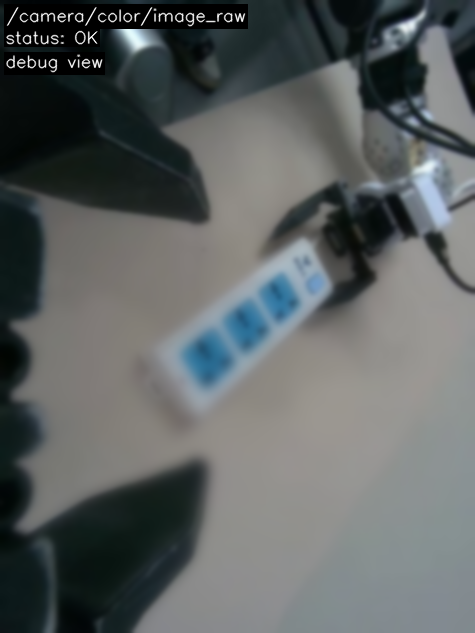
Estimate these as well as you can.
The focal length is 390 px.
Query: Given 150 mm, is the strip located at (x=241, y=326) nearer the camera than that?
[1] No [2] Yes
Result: 1
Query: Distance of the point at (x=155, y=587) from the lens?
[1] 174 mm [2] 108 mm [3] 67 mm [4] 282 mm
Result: 3
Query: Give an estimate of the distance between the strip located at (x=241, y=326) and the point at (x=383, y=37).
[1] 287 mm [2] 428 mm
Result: 1
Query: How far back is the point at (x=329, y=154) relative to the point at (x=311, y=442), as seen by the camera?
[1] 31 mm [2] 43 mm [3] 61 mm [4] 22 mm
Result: 3
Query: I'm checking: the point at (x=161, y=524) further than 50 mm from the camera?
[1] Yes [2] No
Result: 1
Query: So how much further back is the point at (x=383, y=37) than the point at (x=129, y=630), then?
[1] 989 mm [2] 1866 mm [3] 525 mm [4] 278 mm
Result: 4
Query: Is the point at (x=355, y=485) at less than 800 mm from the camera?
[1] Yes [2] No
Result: 1
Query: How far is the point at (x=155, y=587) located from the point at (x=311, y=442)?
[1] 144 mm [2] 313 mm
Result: 2
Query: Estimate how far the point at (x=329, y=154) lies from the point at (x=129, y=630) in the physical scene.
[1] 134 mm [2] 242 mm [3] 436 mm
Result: 3
